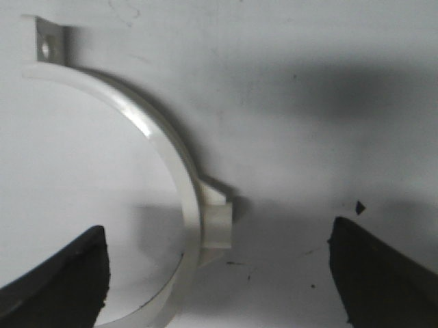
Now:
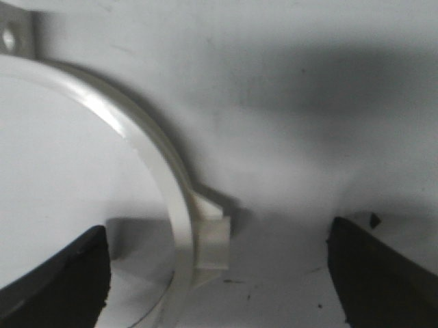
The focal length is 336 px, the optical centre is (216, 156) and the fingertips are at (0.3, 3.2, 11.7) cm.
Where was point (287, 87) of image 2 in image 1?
[281, 92]
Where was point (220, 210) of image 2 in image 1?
[223, 197]
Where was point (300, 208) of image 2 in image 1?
[294, 196]
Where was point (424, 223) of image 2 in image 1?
[406, 209]
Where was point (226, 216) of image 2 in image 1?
[228, 202]
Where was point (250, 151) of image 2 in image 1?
[250, 146]
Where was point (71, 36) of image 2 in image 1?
[96, 47]
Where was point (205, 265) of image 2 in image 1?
[210, 244]
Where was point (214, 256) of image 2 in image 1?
[218, 237]
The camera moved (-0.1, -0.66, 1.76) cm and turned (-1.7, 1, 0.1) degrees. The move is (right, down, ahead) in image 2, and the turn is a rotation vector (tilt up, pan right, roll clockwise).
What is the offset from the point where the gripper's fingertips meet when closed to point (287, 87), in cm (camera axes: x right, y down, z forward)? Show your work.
In image 1: (281, 92)
Lens distortion: small
With the camera's turn undone = (281, 92) rotated by (1.7, -1, -0.1) degrees = (275, 82)
Disparity in x = 275 - 287 = -12 px
Pixels from centre = 275 - 216 = 59 px
Depth = (focal length × move right - pixels from centre × move ahead) / disparity = (336 × (-0.1) - 59 × 1.76) / (-12) = (-33.6 - 103.84) / (-12) = -137.44 / (-12) = 11.5 cm
Right of the camera = (x - centre x) × depth / focal length = (287 - 216) × 11.5 / 336 = 2.4 cm
Down from the camera = (y - centre y) × depth / focal length = (87 - 156) × 11.5 / 336 = -2.4 cm
Offset = (right, down, depth) - fingertips = (2.4, -2.4, 11.5) - (0.3, 3.2, 11.7) = (2.1, -5.6, -0.2) cm
If I closed now, would that point be between the fingertips? no
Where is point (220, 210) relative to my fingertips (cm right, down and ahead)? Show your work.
In image 1: (223, 197)
Lens distortion: small
With the camera's turn undone = (223, 197) rotated by (1.7, -1, -0.1) degrees = (217, 187)
Disparity in y = 187 - 210 = -23 px
Pixels from centre = 187 - 156 = 31 px
Depth = (focal length × move down - pixels from centre × move ahead) / disparity = (336 × (-0.66) - 31 × 1.76) / (-23) = (-221.76 - 54.56) / (-23) = -276.32 / (-23) = 12.0 cm
Right of the camera = (x - centre x) × depth / focal length = (220 - 216) × 12.0 / 336 = 0.1 cm
Down from the camera = (y - centre y) × depth / focal length = (210 - 156) × 12.0 / 336 = 1.9 cm
Offset = (right, down, depth) - fingertips = (0.1, 1.9, 12.0) - (0.3, 3.2, 11.7) = (-0.2, -1.3, 0.3) cm
If I closed now, would that point be between the fingertips? maybe
